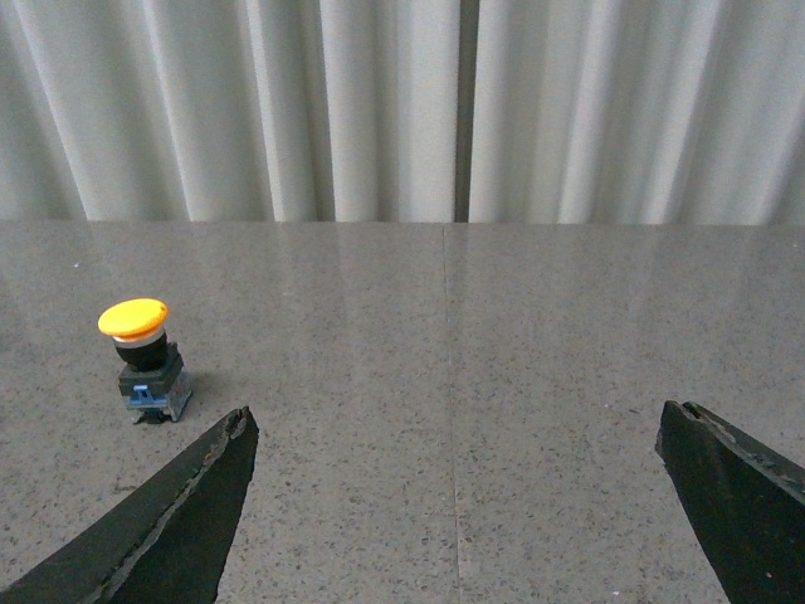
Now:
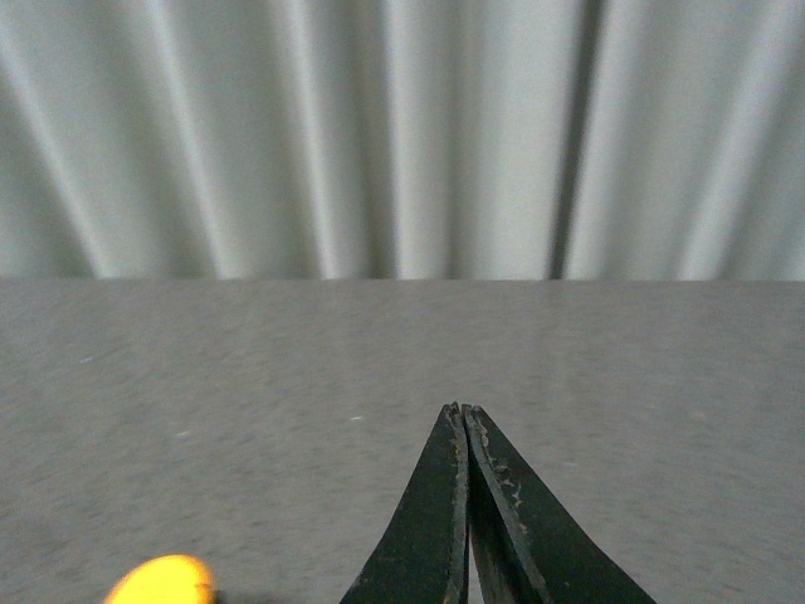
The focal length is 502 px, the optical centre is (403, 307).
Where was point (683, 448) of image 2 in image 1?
[522, 307]
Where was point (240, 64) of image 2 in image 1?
[211, 48]
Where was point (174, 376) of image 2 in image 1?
[147, 273]
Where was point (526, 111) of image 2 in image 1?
[431, 89]
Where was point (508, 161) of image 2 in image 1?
[420, 130]
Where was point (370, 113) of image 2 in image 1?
[312, 89]
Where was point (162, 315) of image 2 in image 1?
[139, 241]
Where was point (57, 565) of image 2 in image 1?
[54, 363]
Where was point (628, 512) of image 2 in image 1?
[471, 336]
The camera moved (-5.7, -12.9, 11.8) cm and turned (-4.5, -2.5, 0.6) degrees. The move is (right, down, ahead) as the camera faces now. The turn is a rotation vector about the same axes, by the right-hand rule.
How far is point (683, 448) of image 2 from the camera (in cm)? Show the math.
In image 1: (522, 307)
Lens distortion: small
Corrected for the turn = (522, 307) rotated by (4.5, 2.5, -0.6) degrees = (546, 266)
Shift in y = 266 − 448 = -182 px
Pixels from centre = 266 − 307 = -41 px
Depth = (focal length × move down − pixels from centre × move ahead) / shift = (502 × (-12.9) − (-41) × 11.8) / (-182) = (-6475.8 − (-483.8)) / (-182) = -5992 / (-182) = 32.9 cm
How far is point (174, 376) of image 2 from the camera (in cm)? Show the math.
In image 1: (147, 273)
Lens distortion: small
Corrected for the turn = (147, 273) rotated by (4.5, 2.5, -0.6) degrees = (172, 237)
Shift in y = 237 − 376 = -139 px
Pixels from centre = 237 − 307 = -70 px
Depth = (focal length × move down − pixels from centre × move ahead) / shift = (502 × (-12.9) − (-70) × 11.8) / (-139) = (-6475.8 − (-826)) / (-139) = -5649.8 / (-139) = 40.6 cm
